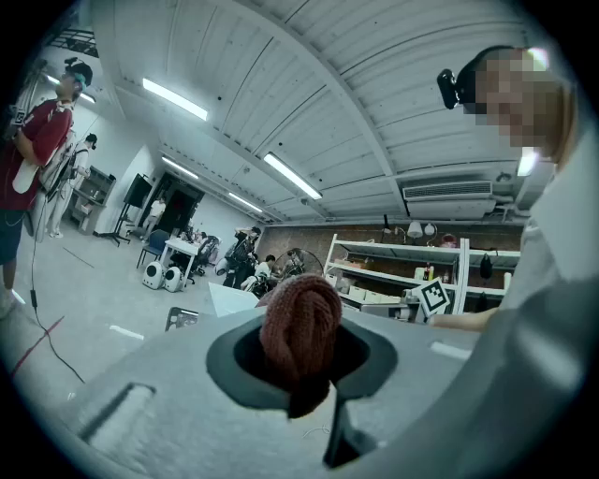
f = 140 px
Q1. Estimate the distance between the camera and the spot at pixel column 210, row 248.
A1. 361cm.

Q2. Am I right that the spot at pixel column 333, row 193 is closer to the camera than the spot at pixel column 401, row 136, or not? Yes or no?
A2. No.

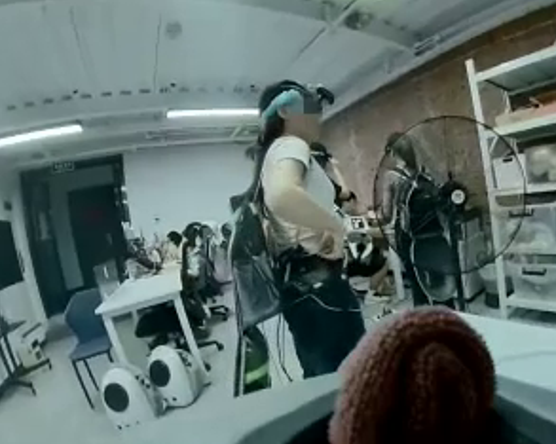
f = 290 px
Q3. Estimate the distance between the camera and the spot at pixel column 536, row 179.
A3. 129cm.

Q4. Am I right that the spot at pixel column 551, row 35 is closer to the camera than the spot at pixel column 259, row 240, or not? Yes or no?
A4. No.

